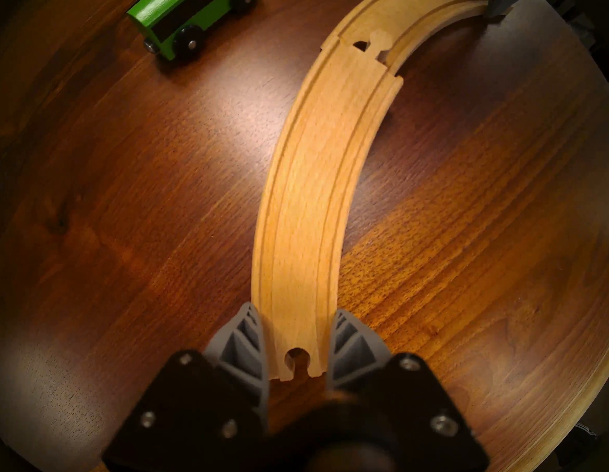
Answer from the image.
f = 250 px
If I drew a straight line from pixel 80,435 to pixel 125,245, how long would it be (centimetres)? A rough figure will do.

15 cm.

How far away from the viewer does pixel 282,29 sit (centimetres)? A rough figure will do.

13 cm.

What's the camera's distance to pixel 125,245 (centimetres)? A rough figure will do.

13 cm.

